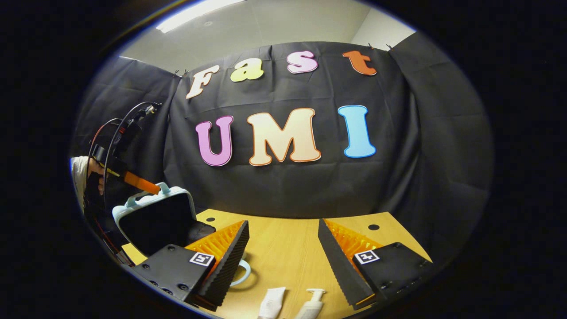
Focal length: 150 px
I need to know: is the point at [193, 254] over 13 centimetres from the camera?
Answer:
No
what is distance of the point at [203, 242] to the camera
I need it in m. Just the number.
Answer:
0.090
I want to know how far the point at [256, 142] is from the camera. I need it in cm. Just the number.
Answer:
76.6
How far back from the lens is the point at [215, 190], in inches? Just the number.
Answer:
33.1
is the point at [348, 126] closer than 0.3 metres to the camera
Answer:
No
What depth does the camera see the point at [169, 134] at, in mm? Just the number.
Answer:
902
